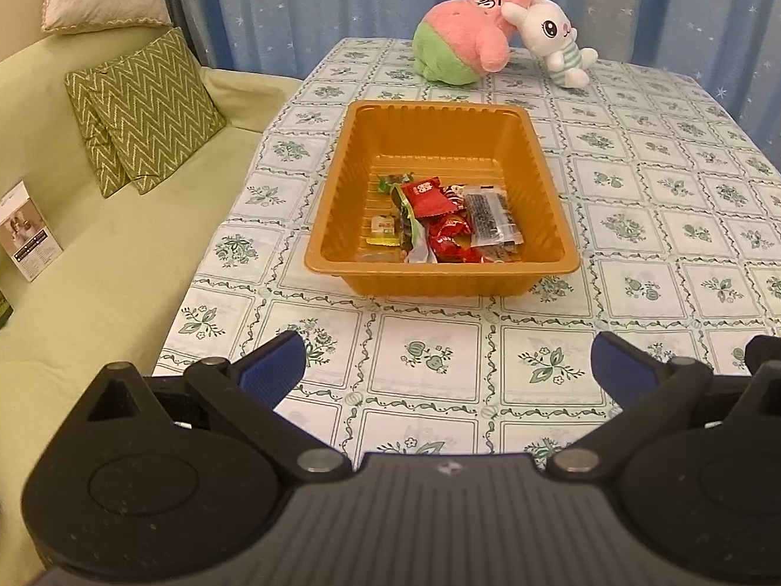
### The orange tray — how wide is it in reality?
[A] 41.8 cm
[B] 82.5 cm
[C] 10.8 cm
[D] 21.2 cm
[D]

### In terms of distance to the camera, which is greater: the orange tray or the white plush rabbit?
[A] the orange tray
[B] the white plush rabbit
[B]

